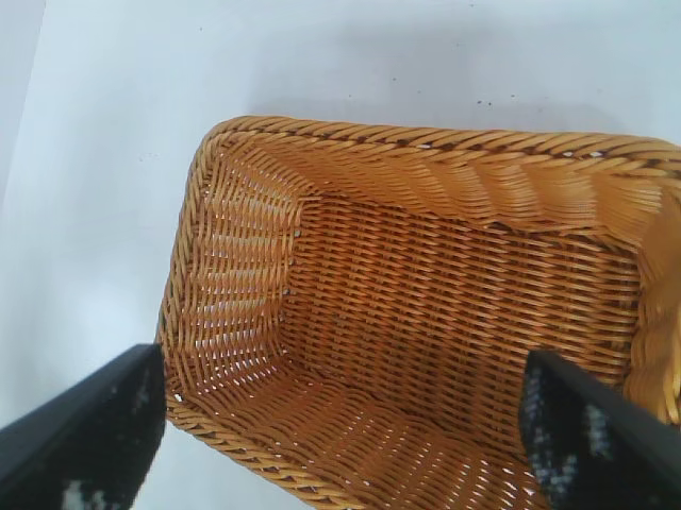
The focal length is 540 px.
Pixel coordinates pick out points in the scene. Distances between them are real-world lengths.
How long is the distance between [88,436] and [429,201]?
0.255 metres

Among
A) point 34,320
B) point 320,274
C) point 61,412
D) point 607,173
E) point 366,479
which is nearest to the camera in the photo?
point 61,412

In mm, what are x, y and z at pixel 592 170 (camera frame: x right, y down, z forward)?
(99, -29, 219)

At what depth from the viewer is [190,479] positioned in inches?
16.70

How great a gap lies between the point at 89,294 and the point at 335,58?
0.329 metres

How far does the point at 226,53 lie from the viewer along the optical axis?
46.9cm

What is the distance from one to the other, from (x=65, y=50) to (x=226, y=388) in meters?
0.472

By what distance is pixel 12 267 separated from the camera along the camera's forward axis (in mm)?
620

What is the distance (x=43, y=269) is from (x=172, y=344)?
0.330 m

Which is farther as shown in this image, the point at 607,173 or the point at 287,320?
the point at 287,320

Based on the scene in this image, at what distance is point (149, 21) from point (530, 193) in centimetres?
43.6

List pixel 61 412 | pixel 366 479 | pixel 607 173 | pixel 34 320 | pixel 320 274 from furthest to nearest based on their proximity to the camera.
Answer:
pixel 34 320
pixel 320 274
pixel 366 479
pixel 607 173
pixel 61 412

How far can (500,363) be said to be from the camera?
0.992ft

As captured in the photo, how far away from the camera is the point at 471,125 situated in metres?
0.336

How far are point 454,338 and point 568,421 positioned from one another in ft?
0.726

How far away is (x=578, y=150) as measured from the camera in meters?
0.220

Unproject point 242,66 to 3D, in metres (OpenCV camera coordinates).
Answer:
(-0.085, -0.147, 0.456)

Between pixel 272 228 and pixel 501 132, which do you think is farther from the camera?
pixel 272 228

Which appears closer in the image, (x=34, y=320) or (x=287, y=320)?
(x=287, y=320)

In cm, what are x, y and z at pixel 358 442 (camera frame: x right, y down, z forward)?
(0.8, 11.1, 30.6)

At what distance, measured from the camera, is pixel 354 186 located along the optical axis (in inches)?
13.48

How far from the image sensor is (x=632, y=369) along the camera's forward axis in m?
0.266

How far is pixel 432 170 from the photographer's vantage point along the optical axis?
273 millimetres
